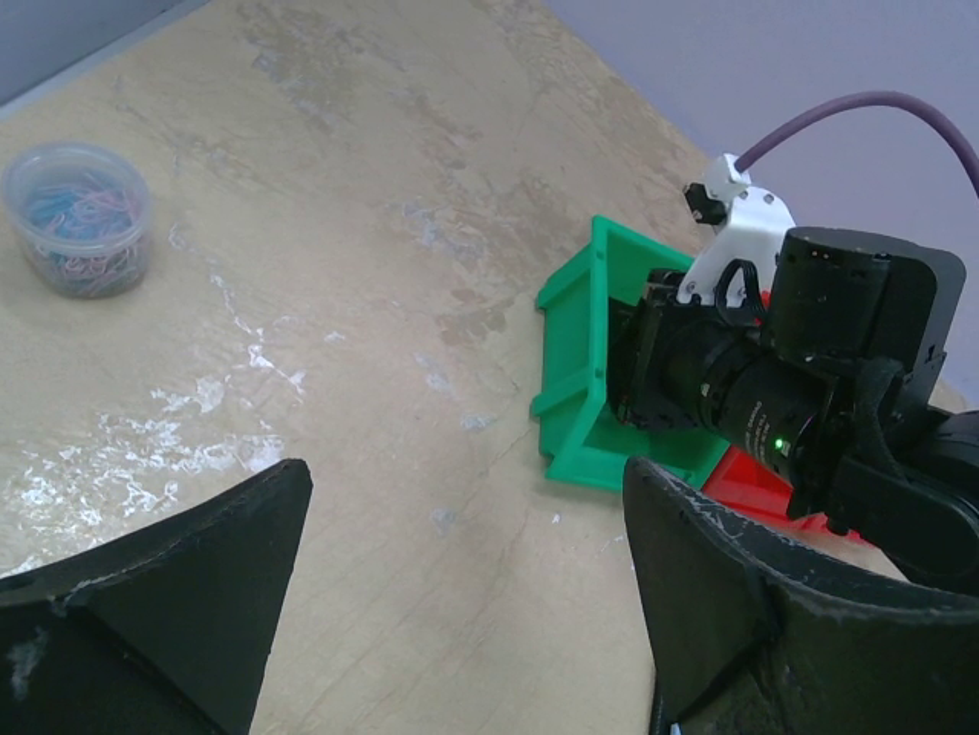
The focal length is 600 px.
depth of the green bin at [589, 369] 37.0 cm
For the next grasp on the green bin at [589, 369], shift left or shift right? right
